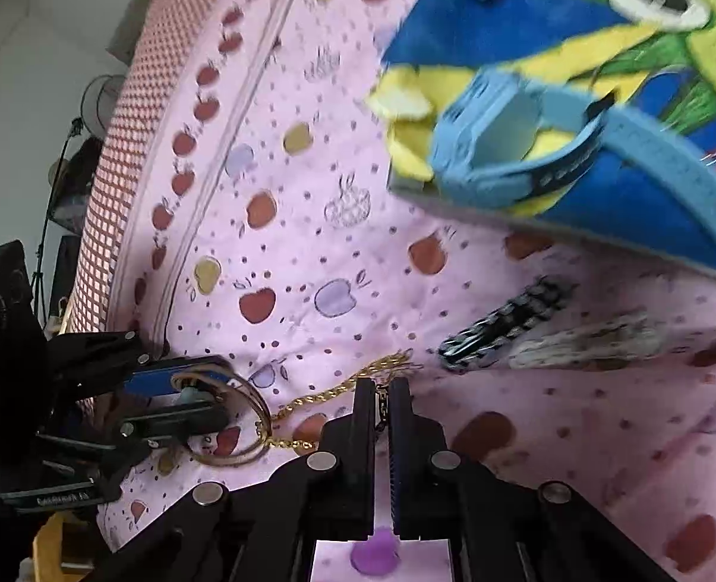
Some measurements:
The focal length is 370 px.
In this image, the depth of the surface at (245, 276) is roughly 162mm.
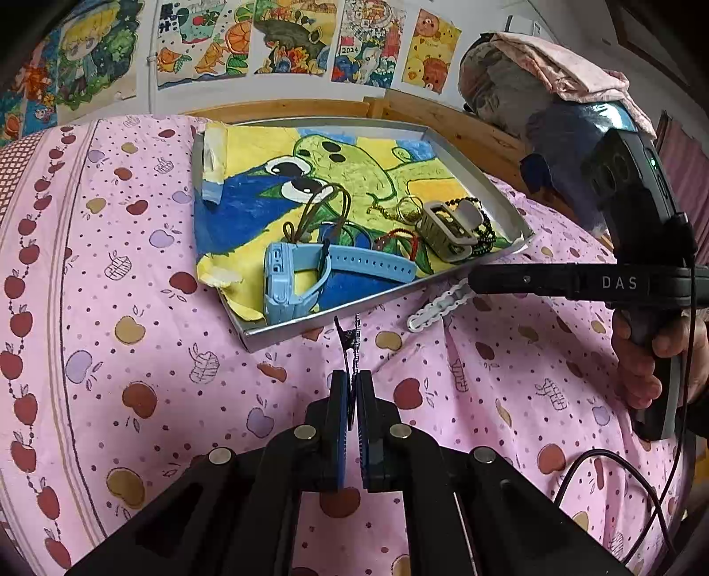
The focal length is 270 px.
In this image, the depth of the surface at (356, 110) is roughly 736mm.
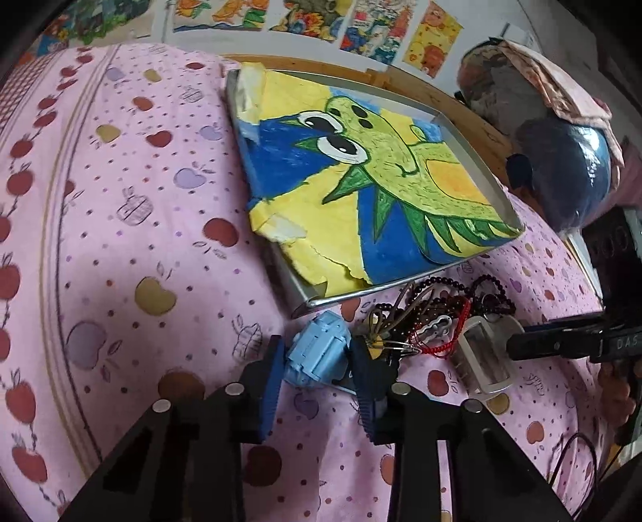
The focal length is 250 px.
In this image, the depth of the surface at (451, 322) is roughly 165mm.
